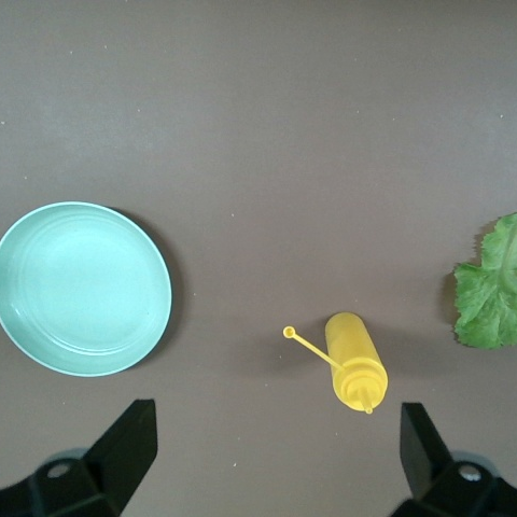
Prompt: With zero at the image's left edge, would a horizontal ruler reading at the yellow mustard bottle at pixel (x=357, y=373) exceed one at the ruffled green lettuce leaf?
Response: No

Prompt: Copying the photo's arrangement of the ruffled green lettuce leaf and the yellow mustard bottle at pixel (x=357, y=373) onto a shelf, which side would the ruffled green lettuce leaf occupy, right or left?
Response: Right

